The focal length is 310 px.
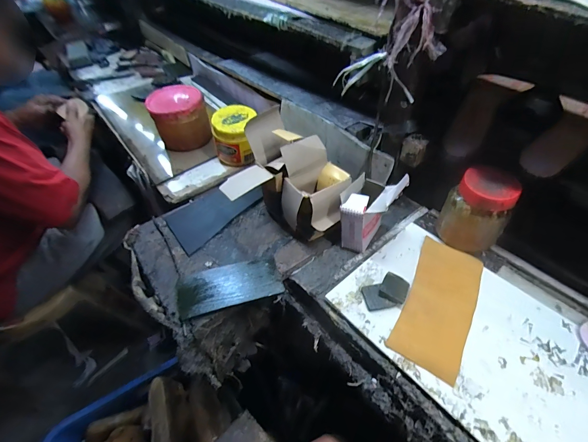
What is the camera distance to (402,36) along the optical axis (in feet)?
1.16

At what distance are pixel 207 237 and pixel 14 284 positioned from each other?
0.58 meters

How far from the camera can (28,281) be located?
2.450 feet

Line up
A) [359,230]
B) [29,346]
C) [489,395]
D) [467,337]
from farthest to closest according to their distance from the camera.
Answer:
[29,346] → [359,230] → [467,337] → [489,395]

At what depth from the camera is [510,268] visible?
18.01 inches

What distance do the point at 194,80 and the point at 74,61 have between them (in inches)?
16.24

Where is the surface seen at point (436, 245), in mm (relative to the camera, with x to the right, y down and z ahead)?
(217, 37, 475)

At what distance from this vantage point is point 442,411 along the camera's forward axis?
33.7cm

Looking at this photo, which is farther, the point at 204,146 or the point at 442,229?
the point at 204,146

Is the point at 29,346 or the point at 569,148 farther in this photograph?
the point at 29,346

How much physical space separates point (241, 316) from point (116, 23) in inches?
59.71

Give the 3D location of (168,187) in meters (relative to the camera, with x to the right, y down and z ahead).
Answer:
(-0.252, -0.066, 0.625)

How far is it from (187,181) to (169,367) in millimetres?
499

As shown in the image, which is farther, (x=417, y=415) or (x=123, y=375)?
(x=123, y=375)

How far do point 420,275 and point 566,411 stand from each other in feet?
0.65

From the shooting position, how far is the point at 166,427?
0.69 meters

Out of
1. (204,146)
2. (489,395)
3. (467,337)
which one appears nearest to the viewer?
(489,395)

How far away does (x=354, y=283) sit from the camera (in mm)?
441

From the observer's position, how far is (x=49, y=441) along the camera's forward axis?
73.2 cm

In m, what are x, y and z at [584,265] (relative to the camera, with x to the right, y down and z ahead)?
(0.405, 0.062, 0.435)

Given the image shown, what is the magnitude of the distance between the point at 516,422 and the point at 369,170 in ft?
1.21

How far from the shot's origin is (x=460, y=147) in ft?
1.44

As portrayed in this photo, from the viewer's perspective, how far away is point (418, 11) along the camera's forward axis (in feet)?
1.10
